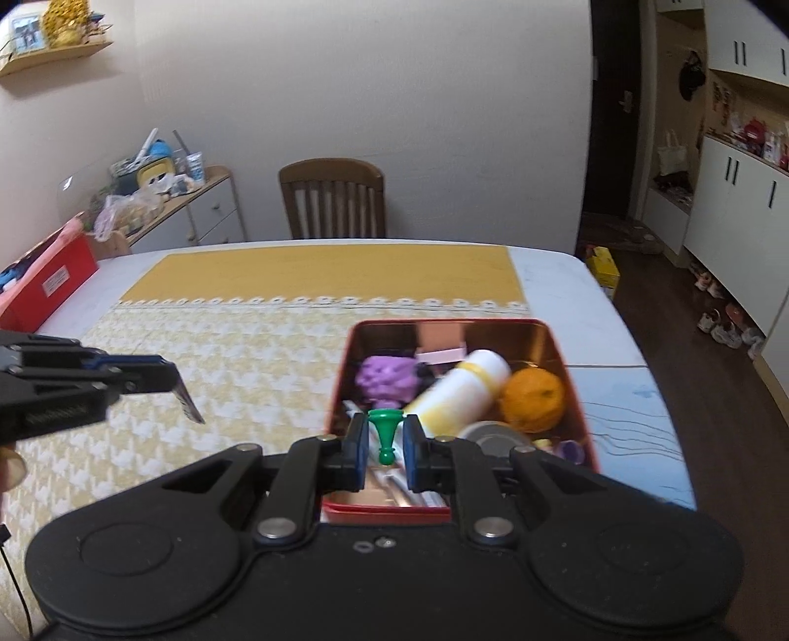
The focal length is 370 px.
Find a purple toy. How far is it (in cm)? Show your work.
Position in the image: (387, 377)
Opposite edges: (355, 382), (421, 382)
Size in pixels = 421 − 355 = 66 px
Real size ≈ 5.7 cm
Distance = focal length × real size ÷ size in pixels = 370 × 5.7 ÷ 66 = 32.0 cm
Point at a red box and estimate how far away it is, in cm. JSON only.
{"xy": [340, 374], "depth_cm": 28.5}
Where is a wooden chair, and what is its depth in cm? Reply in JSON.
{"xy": [333, 196], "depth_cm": 119.8}
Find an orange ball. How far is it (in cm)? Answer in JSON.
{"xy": [534, 397], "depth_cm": 26.3}
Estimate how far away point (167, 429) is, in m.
0.325
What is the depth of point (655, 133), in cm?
191.2
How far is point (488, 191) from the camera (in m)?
1.175
